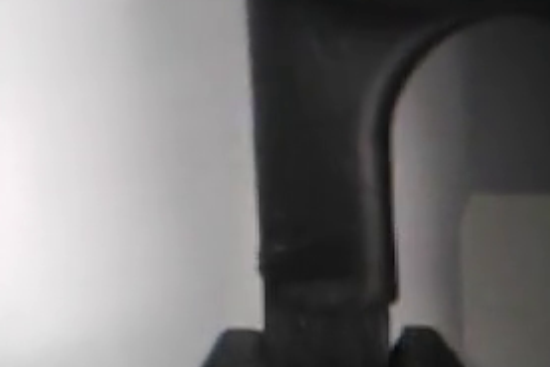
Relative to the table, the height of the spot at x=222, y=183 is 0.0 inches.
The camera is 5.3 inches above the table.
